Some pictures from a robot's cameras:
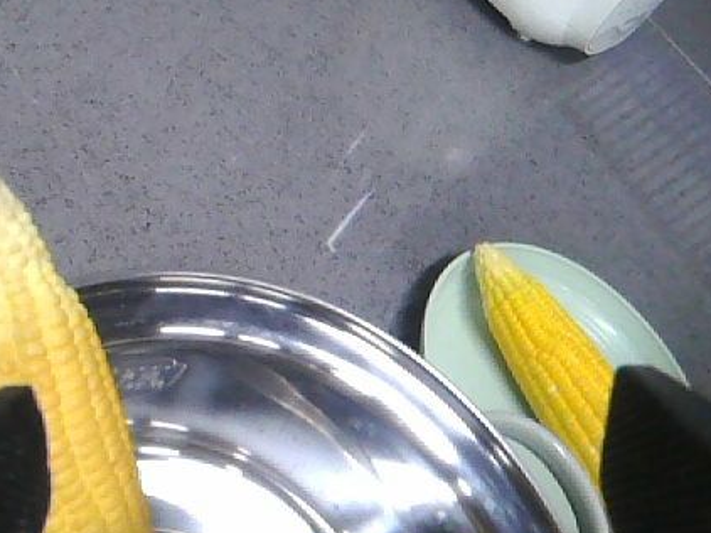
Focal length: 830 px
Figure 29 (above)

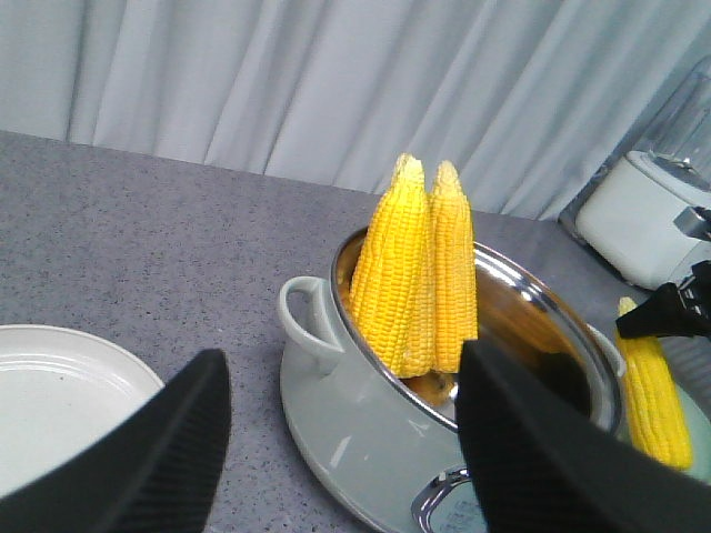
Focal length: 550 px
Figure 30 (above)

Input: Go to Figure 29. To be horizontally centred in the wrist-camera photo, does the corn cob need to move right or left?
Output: left
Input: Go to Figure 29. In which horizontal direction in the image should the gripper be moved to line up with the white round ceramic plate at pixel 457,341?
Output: right
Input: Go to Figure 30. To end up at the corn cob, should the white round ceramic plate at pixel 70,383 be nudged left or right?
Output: right
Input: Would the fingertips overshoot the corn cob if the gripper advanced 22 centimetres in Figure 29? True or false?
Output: false
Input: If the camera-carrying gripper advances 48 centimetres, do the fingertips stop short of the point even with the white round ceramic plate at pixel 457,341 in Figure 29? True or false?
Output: false
